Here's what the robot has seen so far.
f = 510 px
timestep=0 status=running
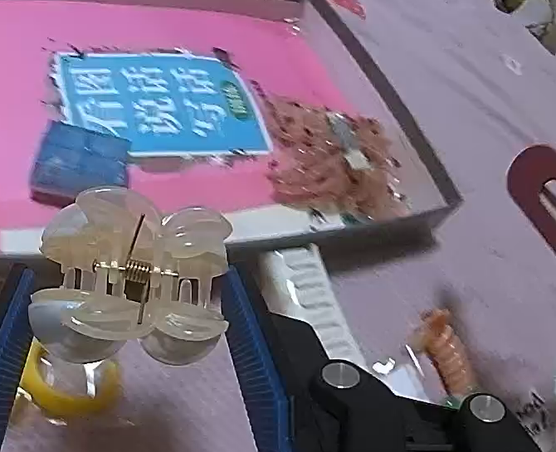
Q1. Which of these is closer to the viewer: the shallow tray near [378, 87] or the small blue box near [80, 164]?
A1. The small blue box

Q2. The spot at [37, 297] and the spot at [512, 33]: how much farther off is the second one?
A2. 0.597m

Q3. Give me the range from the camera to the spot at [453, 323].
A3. 0.305m

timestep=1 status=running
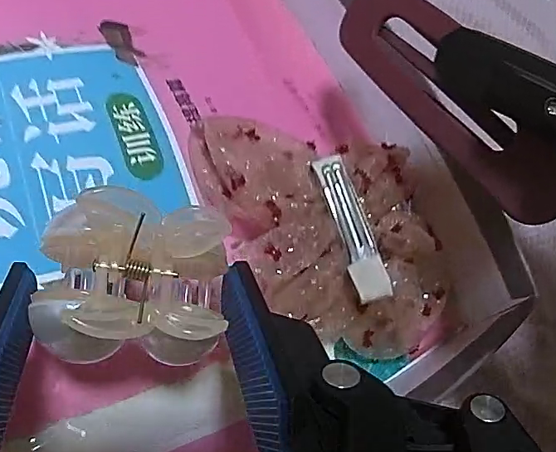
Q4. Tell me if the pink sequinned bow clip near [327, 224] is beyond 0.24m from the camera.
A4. Nope

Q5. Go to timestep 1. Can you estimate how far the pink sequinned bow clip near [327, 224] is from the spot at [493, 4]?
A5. 0.300m

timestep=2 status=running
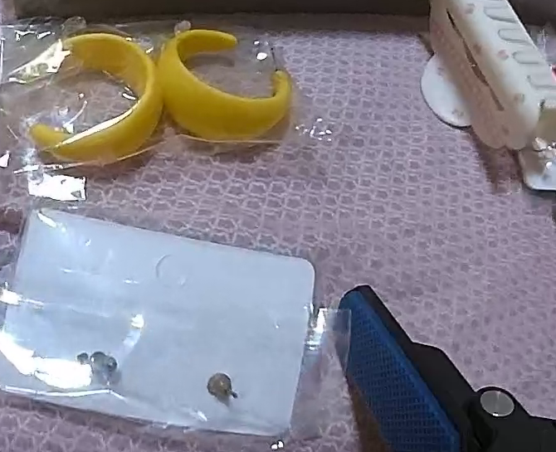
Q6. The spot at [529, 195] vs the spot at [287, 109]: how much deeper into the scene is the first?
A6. 0.025m

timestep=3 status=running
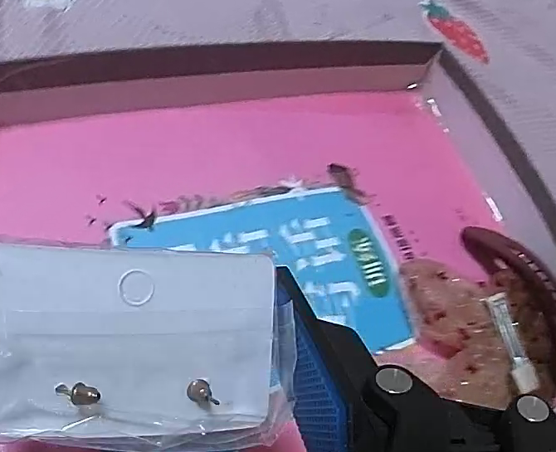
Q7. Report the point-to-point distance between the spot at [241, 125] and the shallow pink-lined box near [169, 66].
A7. 0.048m

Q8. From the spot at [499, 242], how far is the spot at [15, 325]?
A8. 0.236m

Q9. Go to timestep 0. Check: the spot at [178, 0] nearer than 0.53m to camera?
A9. Yep

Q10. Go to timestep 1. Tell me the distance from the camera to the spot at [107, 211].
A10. 0.118m

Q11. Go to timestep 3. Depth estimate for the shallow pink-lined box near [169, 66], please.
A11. 0.228m

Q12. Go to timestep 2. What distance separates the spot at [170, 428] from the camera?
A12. 0.101m

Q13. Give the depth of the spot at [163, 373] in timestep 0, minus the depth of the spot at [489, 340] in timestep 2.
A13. 0.068m

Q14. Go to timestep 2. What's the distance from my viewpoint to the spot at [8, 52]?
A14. 0.123m

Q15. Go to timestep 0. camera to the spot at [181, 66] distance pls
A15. 0.316m

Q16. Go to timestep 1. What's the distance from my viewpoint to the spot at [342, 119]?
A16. 0.220m

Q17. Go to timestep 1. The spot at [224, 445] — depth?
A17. 0.141m

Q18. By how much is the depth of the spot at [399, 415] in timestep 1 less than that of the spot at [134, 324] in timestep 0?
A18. 0.023m

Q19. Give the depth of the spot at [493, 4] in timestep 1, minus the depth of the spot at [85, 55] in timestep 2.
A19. 0.228m

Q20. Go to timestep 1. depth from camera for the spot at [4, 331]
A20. 0.085m

